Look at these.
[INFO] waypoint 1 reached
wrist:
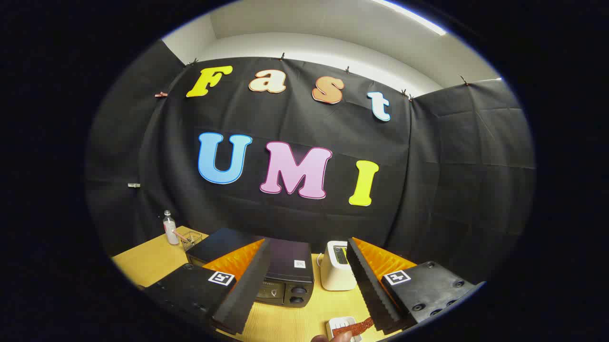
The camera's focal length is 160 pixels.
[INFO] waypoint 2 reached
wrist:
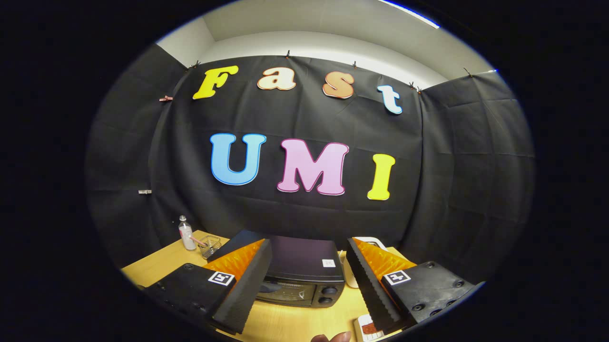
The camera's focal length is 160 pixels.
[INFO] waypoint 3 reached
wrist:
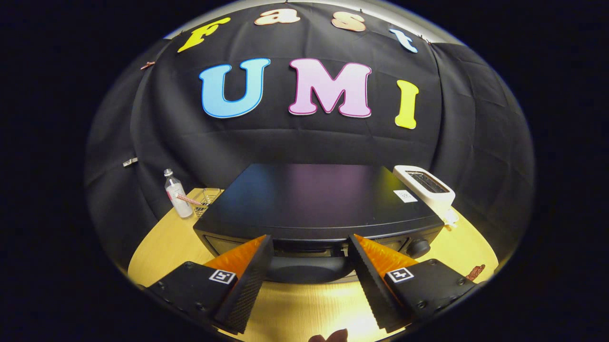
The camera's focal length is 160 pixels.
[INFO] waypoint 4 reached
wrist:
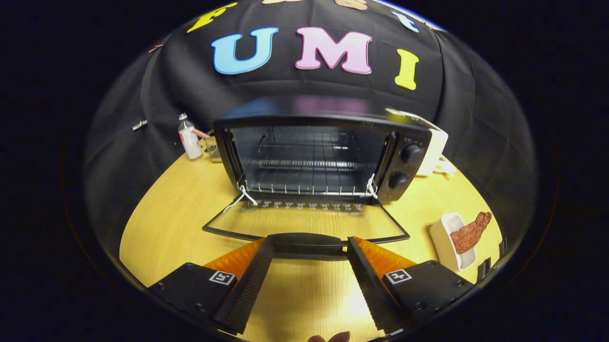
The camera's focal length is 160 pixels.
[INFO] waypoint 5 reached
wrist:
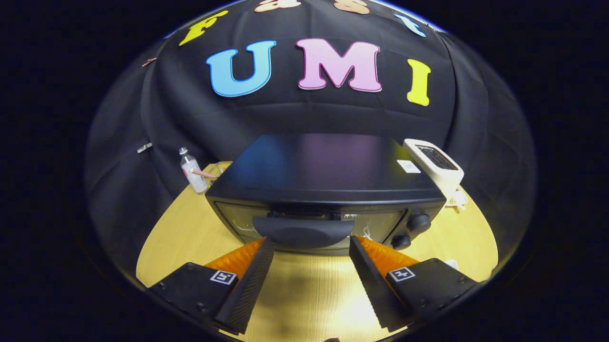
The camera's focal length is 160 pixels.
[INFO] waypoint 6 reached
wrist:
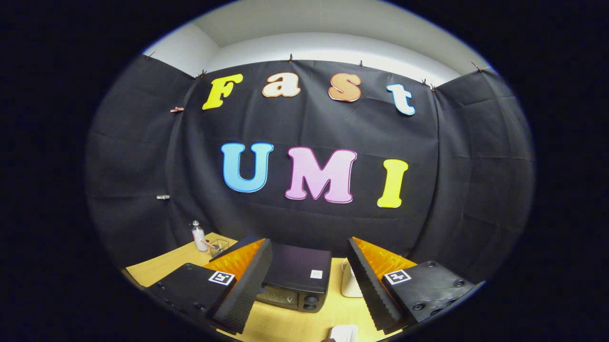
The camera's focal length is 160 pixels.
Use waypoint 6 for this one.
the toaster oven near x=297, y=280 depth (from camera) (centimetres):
28.6
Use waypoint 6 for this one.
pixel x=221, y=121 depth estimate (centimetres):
82.1
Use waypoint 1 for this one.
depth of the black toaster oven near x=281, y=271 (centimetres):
29.7
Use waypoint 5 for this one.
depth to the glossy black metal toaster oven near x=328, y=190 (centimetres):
16.3
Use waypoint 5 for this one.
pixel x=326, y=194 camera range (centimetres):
15.7
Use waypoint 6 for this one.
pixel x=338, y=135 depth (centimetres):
79.3
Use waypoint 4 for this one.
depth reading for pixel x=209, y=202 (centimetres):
30.5
